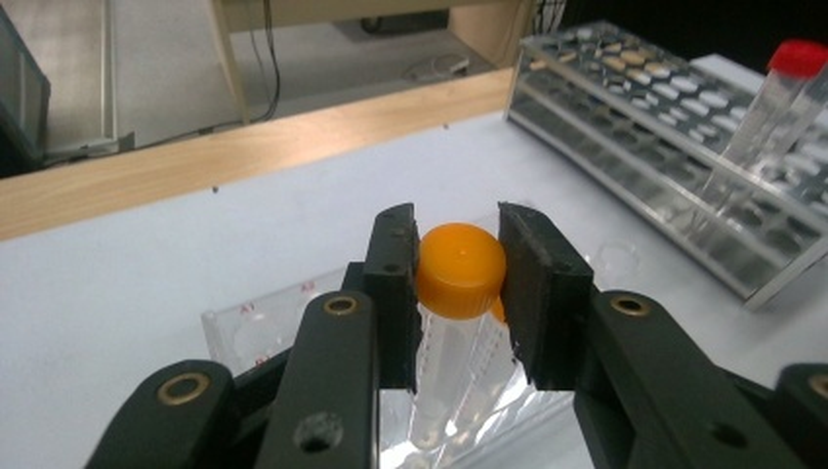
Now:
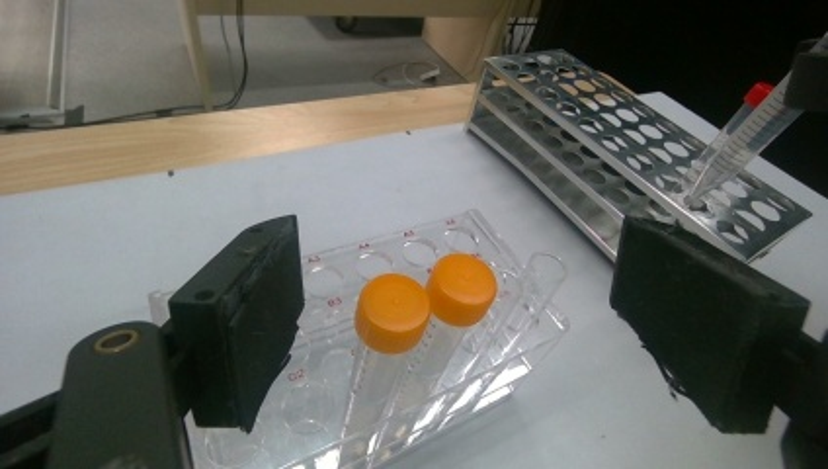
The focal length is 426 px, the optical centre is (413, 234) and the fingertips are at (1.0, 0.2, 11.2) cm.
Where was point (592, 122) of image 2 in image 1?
[644, 95]
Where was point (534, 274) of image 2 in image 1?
[602, 268]
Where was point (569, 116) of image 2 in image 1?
[617, 92]
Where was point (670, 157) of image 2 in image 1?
[738, 125]
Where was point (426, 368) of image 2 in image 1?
[491, 378]
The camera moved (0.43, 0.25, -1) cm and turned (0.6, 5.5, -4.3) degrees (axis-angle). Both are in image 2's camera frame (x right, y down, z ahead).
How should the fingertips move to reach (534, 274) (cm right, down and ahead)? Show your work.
Match in image 1: (602, 268)
Lens distortion: small, but the parallax is too slight for a reliable depth
Depth ≈ 17.8 cm
Right of the camera = (x - centre x) × depth / focal length = (534 - 413) × 17.8 / 426 = 5.1 cm
Down from the camera = (y - centre y) × depth / focal length = (274 - 234) × 17.8 / 426 = 1.7 cm
From the fingertips = (right, down, depth) - fingertips = (5.1, 1.7, 17.8) - (1.0, 0.2, 11.2) = (4.1, 1.5, 6.6) cm
Would the fingertips close on that exact spot? no
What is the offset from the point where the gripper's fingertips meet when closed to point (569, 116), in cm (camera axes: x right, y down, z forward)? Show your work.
Match in image 1: (617, 92)
Lens distortion: small, but the parallax is too slight for a reliable depth
Depth ≈ 31.7 cm
Right of the camera ≈ 11.7 cm
Down from the camera ≈ -8.9 cm
From the fingertips = (right, down, depth) - fingertips = (11.7, -8.9, 31.7) - (1.0, 0.2, 11.2) = (10.7, -9.1, 20.5) cm
Would the fingertips close on that exact spot? no
